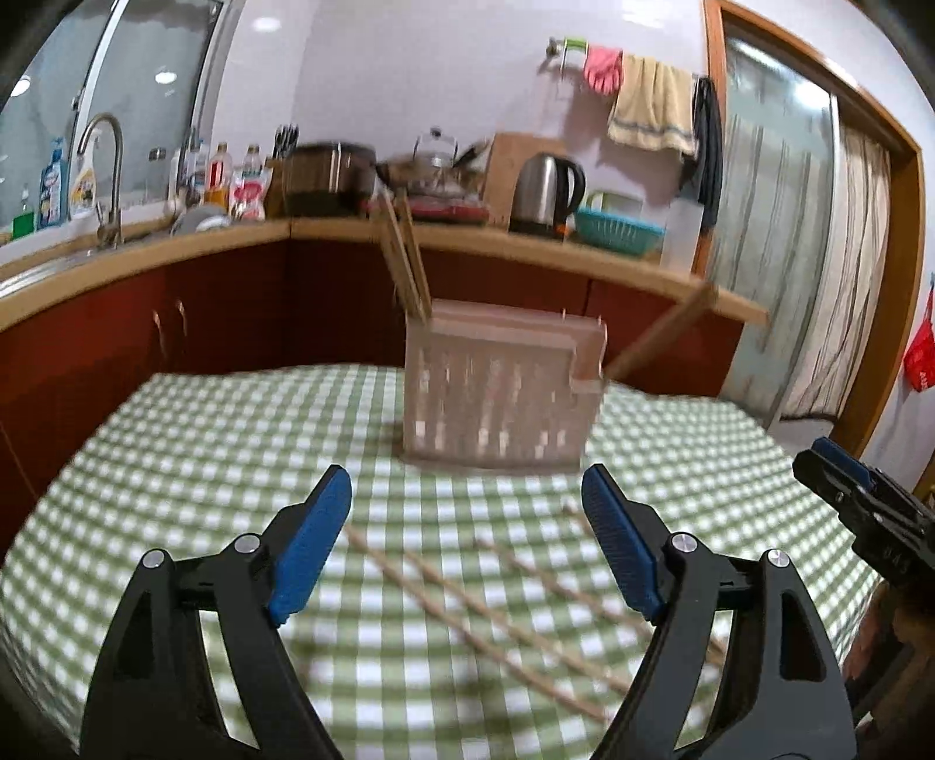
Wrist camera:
Teleop here, how wide is the pink perforated utensil holder near [504, 389] so I can set the jaws? 17.4 centimetres
Which of these is closer to the viewer: the pink perforated utensil holder near [504, 389] or the kettle near [550, 186]? the pink perforated utensil holder
What is the depth value of the teal basket near [628, 235]? 85.0 centimetres
Compute the norm of the vector from the teal basket near [628, 235] to the kettle near [550, 186]. 25.5 centimetres
